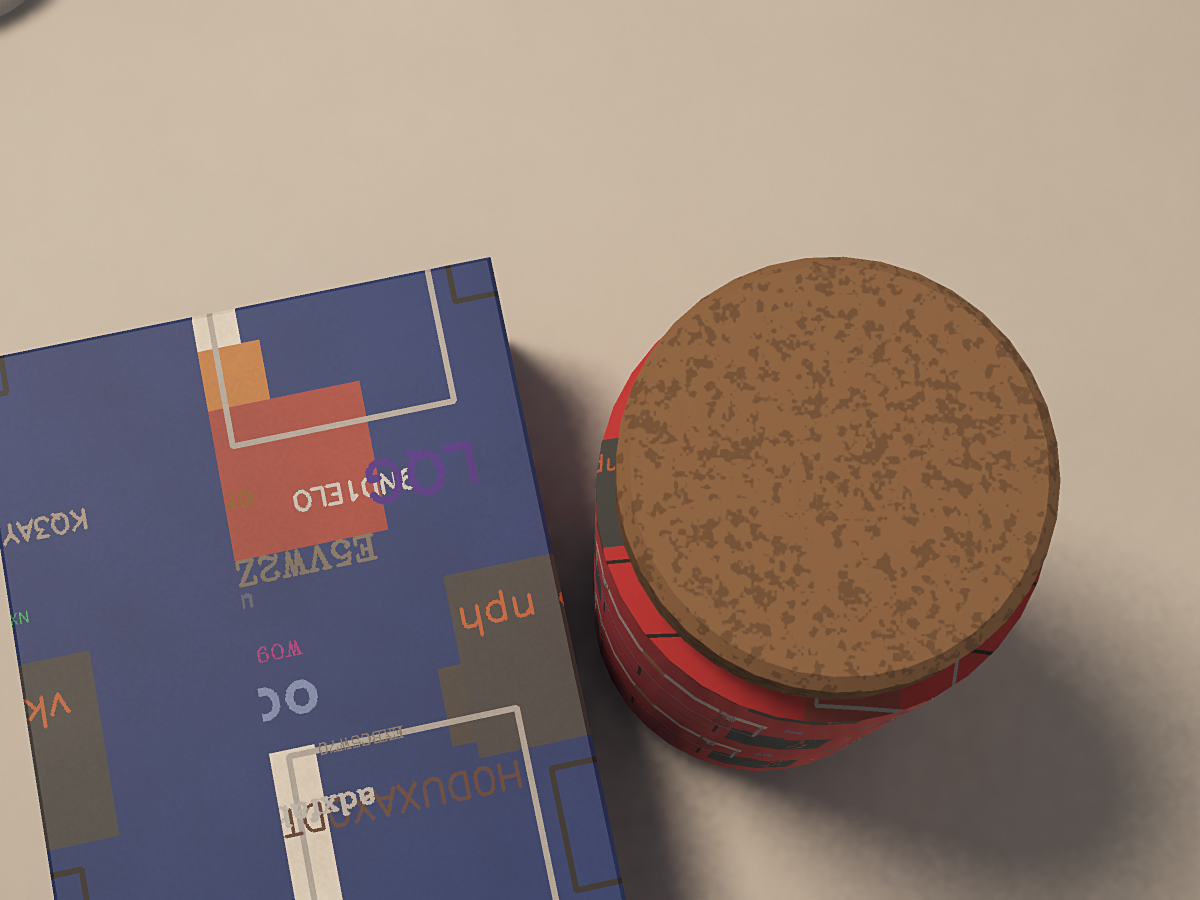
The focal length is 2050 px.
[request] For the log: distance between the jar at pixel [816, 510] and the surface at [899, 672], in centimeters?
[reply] 2.6
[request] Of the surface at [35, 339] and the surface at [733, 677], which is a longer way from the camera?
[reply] surface at [35, 339]
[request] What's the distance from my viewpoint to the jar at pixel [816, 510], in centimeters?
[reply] 29.3
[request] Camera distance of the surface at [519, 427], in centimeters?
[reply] 38.9
